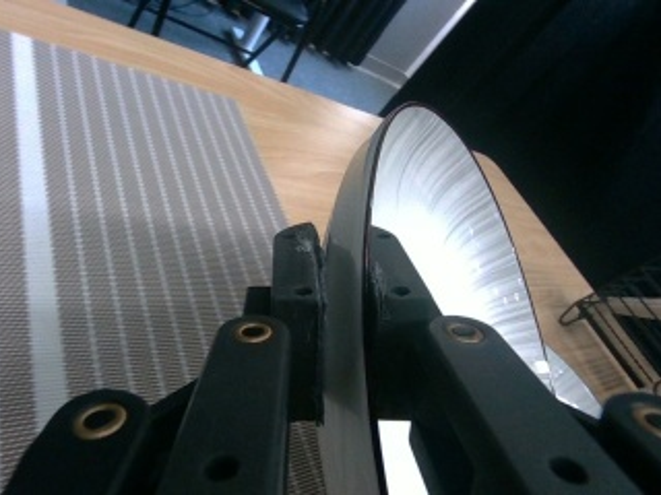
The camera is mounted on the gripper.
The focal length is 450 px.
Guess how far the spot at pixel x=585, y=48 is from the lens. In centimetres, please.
Roughly 139.8 cm.
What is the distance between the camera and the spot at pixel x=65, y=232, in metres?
Its depth is about 0.201 m.
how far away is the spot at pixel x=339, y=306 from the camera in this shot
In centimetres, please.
I'd say 9.2 cm.
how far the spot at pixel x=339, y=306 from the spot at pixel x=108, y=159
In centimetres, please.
My estimate is 21.0 cm.
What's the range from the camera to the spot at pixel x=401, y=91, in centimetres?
It's 164.7 cm away.
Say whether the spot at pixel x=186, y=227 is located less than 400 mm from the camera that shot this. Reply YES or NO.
YES.
